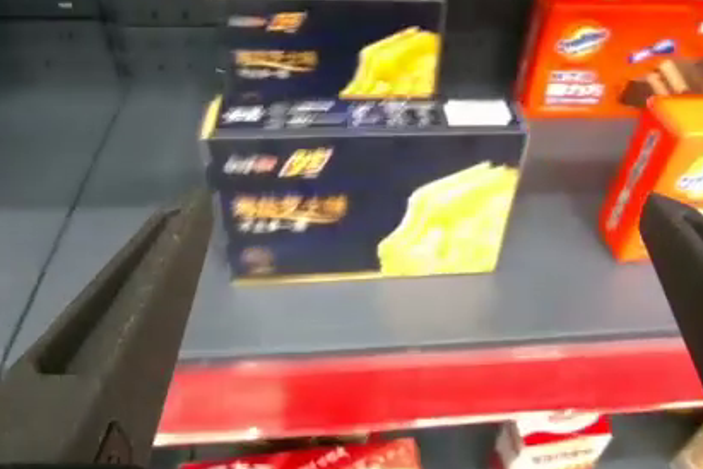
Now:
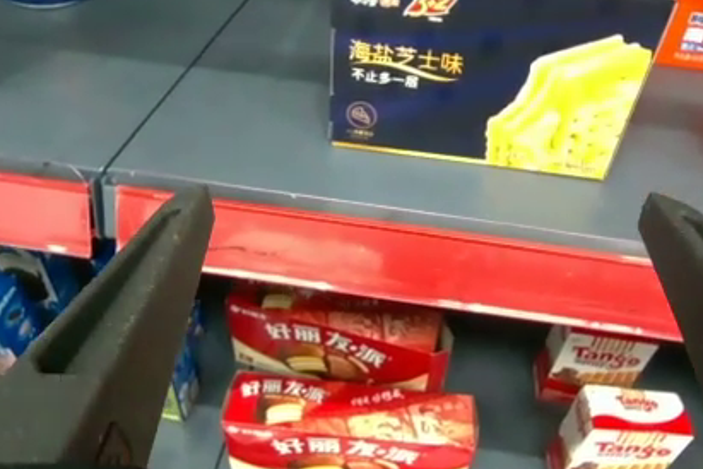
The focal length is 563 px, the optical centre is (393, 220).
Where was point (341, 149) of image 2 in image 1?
[243, 289]
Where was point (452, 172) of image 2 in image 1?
[351, 291]
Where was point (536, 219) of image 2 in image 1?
[436, 331]
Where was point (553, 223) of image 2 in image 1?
[452, 332]
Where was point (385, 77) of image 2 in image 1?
[273, 226]
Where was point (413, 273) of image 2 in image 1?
[331, 406]
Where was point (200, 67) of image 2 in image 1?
[84, 207]
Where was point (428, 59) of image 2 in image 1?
[311, 207]
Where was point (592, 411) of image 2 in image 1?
[522, 431]
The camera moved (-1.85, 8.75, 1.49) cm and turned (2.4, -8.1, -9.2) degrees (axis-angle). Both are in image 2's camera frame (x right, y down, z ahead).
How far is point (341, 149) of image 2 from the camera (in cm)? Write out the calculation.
Same point in image 1: (243, 289)
Lens distortion: small
With the camera's turn undone = (243, 289) rotated by (-2.4, 8.1, 9.2) degrees = (314, 293)
Parallax in y = 293 − 149 = 144 px
Pixels from centre = 293 − 220 = 73 px
Depth = (focal length × move down − pixels from centre × move ahead) / parallax = (563 × 8.75 − 73 × 1.49) / 144 = (4926.25 − 108.77) / 144 = 4817.48 / 144 = 33.5 cm
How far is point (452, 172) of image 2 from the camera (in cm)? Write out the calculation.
Same point in image 1: (351, 291)
Lens distortion: small
With the camera's turn undone = (351, 291) rotated by (-2.4, 8.1, 9.2) degrees = (418, 314)
Parallax in y = 314 − 172 = 142 px
Pixels from centre = 314 − 220 = 94 px
Depth = (focal length × move down − pixels from centre × move ahead) / parallax = (563 × 8.75 − 94 × 1.49) / 142 = (4926.25 − 140.06) / 142 = 4786.19 / 142 = 33.7 cm
